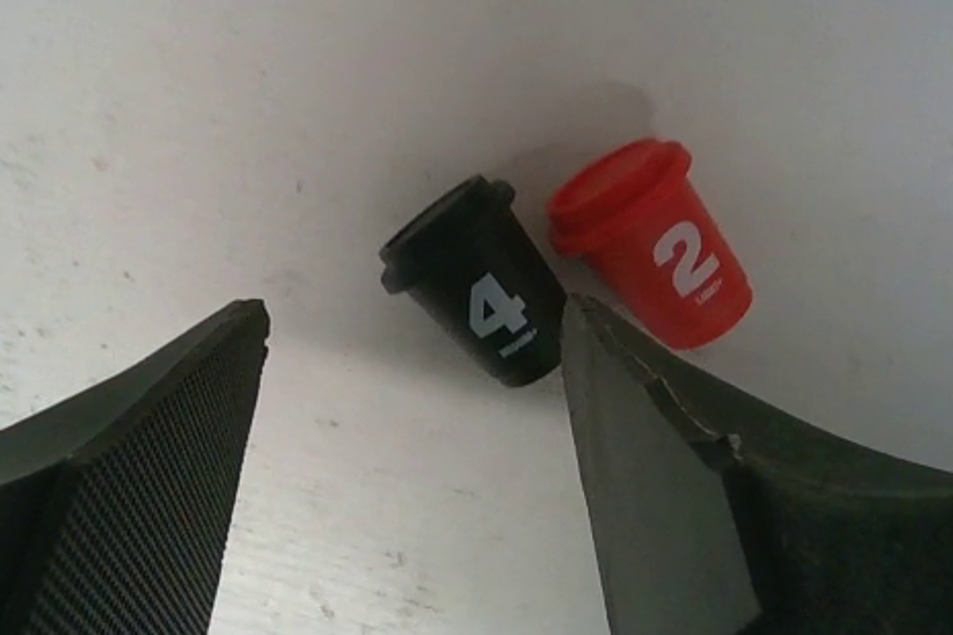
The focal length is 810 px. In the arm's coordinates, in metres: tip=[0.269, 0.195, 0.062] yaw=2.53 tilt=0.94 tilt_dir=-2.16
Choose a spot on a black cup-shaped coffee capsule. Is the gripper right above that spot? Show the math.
Black cup-shaped coffee capsule: at (464, 257)
Going straight down, the gripper lands at: (401, 311)
Gap right in the picture ≈ 0.015 m
Gap up in the picture ≈ 0.013 m
Picture right, in the arm's axes = (cos(yaw), sin(yaw)) = (cos(2.53), sin(2.53)) = (-0.819, 0.574)
Picture up, in the arm's axes = (-sin(yaw), cos(yaw)) = (-0.574, -0.819)
Move = gap right × picture right + gap up × picture up = 0.015 × (-0.819, 0.574) + 0.013 × (-0.574, -0.819) = (-0.020, -0.002) m
New position = tip + move = (0.269, 0.195) + (-0.020, -0.002) = (0.249, 0.193) m
Length of the move = √((-0.020)² + (-0.002)²) = 0.02010 m
Lined up (within 0.02 m)? 0.02010 ≥ 0.02, so no
